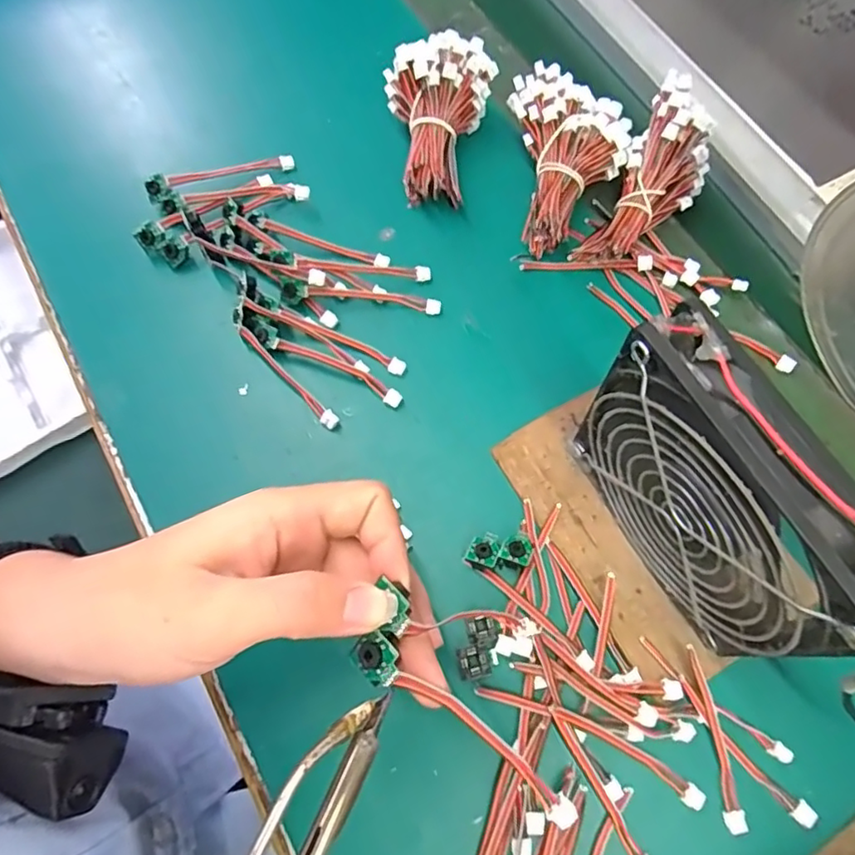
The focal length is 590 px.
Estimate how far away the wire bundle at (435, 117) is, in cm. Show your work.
Edges: (457, 32), (409, 205)
Real span: about 10.9 cm
Span in the image = sqrt((457 - 409)^2 + (205 - 32)^2) = 180 px
Depth = focal length * real span / span in the image = 590 * 10.9 / 180 = 35.7 cm
